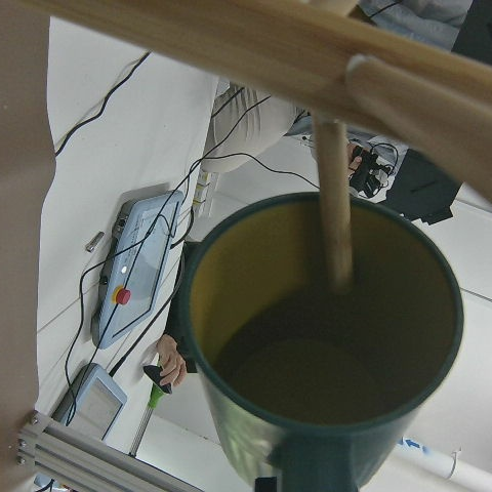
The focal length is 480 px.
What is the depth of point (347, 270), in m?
0.162
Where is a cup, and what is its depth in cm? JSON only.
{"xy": [317, 376], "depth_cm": 18.3}
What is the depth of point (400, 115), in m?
0.085
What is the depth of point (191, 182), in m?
1.125
